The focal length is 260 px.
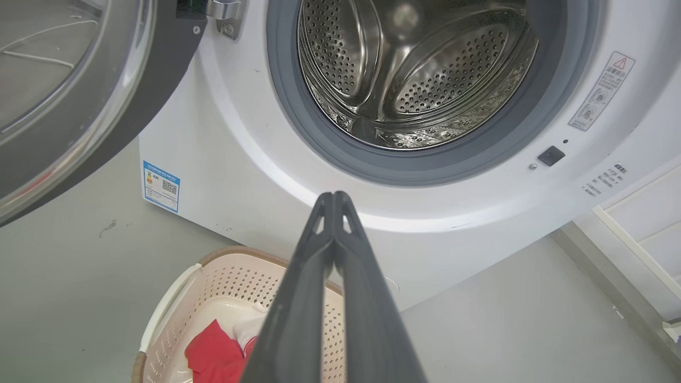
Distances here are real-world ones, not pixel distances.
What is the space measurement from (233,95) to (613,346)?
158.3 centimetres

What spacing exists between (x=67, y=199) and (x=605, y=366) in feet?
5.354

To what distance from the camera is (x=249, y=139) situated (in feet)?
1.260

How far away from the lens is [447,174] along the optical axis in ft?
1.193

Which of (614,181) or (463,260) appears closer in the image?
(614,181)

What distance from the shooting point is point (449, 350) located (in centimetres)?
63.8

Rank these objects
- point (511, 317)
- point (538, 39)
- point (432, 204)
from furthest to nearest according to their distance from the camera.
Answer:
point (511, 317), point (432, 204), point (538, 39)

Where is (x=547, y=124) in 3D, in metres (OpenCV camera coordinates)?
(0.243, -0.071, 0.298)

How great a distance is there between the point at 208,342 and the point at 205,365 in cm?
3.1

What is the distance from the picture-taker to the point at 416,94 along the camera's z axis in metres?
0.690

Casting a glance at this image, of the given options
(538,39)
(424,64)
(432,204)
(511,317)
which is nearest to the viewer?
(538,39)

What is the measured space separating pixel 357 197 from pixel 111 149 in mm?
313

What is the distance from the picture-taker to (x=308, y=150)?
386 mm

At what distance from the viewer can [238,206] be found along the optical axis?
46.4 cm

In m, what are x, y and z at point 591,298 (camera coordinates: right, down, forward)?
(1.154, 0.519, 1.140)

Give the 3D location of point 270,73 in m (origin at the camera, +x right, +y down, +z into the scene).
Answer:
(-0.085, -0.139, 0.324)

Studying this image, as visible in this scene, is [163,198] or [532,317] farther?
[532,317]

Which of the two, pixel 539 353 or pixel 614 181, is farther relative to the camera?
pixel 539 353

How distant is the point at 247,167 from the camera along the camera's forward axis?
40.1 centimetres

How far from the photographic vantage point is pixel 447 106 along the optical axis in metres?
0.689

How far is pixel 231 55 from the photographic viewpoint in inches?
12.46

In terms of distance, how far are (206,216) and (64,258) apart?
0.229 metres

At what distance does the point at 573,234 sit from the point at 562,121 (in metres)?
1.561
